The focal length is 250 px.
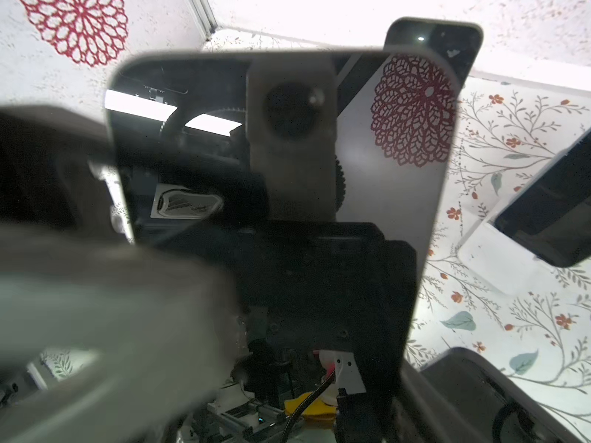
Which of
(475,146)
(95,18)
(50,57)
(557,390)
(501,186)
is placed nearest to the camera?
(557,390)

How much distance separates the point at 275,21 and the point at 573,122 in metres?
0.55

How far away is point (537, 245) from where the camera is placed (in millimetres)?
258

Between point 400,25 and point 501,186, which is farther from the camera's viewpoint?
point 501,186

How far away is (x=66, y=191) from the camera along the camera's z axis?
0.08m

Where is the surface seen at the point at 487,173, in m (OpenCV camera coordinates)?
(0.259, -0.061, 0.349)

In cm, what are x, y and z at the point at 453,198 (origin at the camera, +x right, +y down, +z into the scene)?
(21.1, -3.0, 34.4)

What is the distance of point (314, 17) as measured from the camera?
49.8 centimetres

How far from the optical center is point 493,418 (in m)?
0.13

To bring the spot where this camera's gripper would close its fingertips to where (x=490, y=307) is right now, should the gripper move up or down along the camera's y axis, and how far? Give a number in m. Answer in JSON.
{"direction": "down", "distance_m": 0.042}

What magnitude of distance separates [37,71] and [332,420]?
0.66 m

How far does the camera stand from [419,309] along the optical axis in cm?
30.5

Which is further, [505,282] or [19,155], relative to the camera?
[505,282]

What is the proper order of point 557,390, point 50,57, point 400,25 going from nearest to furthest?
point 400,25
point 557,390
point 50,57

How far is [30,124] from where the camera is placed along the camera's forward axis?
7.2cm

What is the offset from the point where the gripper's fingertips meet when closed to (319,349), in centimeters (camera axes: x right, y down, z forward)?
(1.4, -0.9, -1.3)

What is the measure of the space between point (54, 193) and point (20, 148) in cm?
1.6

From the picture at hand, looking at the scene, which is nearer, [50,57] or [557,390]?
[557,390]

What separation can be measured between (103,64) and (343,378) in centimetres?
68.2

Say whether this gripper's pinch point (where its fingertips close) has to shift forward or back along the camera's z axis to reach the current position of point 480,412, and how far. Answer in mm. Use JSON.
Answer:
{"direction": "forward", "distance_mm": 42}

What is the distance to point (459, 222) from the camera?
1.088 ft

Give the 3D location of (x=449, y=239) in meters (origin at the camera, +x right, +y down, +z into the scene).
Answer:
(0.195, 0.020, 0.327)

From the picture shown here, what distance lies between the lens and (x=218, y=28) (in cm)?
60.5

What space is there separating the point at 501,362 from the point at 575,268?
5.18 inches

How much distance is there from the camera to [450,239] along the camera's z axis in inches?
12.86

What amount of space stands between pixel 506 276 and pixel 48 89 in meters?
0.77

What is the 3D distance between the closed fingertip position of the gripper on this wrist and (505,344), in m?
0.30
